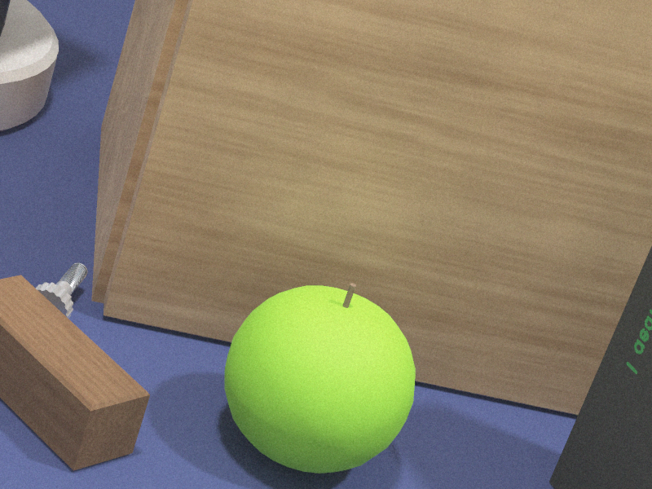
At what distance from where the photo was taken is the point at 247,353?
0.760 metres

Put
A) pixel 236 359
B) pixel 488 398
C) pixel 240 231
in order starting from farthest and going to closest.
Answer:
pixel 488 398 → pixel 240 231 → pixel 236 359

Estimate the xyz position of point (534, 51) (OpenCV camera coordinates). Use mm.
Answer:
(85, -78, 790)

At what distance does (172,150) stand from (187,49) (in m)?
0.046

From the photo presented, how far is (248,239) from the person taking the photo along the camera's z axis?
82.4 cm

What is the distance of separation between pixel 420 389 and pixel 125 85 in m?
0.202

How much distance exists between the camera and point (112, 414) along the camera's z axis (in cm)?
73.8

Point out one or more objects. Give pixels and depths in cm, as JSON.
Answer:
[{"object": "block", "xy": [64, 381], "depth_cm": 73.7}]

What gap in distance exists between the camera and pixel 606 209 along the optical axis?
830 mm

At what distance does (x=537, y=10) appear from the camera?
781 millimetres

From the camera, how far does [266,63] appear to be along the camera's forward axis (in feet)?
2.571

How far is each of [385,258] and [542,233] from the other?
0.068 m

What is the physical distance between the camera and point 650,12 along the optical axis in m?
0.785

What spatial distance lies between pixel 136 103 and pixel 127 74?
74 mm

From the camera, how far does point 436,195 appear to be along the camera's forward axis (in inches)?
32.29

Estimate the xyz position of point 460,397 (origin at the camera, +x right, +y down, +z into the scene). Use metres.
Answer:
(0.060, 0.068, 0.872)

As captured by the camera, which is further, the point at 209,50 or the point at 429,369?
the point at 429,369

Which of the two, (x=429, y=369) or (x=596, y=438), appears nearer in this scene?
(x=596, y=438)
